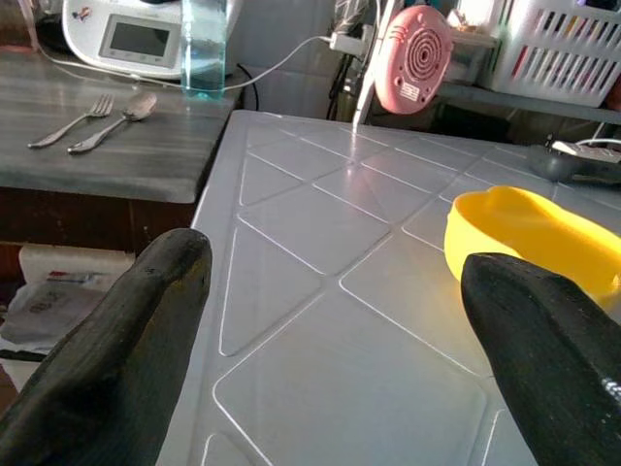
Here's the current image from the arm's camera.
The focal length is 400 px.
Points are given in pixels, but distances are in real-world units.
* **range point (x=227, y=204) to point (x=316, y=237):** 8.4 centimetres
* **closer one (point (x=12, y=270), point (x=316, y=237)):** point (x=316, y=237)
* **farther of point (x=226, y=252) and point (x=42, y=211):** point (x=42, y=211)
